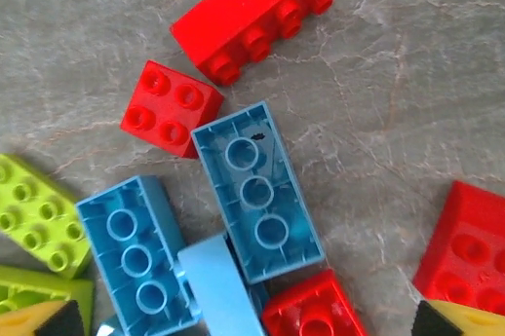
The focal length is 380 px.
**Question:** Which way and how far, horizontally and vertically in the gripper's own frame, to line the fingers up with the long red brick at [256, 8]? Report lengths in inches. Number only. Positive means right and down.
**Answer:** [0.1, -2.6]

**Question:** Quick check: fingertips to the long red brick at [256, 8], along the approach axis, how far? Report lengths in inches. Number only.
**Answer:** 3.2

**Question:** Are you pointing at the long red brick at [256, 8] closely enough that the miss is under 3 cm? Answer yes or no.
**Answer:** no

